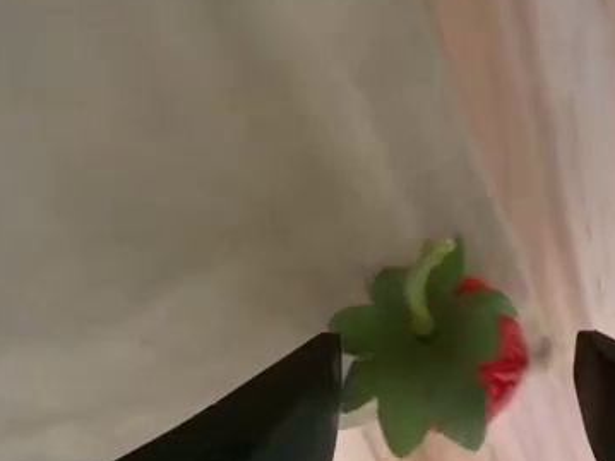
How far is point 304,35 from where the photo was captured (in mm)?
103

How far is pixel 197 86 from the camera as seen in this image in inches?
4.37

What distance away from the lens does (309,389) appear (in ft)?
0.27

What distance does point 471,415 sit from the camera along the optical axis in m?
0.10

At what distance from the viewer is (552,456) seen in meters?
0.14

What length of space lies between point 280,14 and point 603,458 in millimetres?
95

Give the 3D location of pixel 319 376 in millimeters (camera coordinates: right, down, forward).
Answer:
(2, 23, 87)

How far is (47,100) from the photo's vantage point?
118 mm

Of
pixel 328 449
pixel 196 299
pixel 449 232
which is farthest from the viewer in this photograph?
pixel 196 299

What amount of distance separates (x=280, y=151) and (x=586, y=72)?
0.197 ft

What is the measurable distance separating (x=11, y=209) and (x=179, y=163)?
40mm

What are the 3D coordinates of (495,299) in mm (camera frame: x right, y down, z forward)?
(38, 14, 107)

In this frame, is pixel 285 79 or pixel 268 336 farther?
pixel 268 336

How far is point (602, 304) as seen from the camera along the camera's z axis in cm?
11.7

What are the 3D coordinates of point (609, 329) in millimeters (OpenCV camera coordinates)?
(71, 23, 120)

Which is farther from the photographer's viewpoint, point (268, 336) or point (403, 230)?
point (268, 336)

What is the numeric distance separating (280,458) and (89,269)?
0.08 m

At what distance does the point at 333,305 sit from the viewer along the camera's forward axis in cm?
13.0

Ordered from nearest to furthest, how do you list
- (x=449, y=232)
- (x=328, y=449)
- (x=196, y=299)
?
(x=328, y=449), (x=449, y=232), (x=196, y=299)

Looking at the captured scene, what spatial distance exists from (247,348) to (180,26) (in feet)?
0.24

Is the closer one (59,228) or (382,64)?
(382,64)

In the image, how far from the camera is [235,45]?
0.347 ft
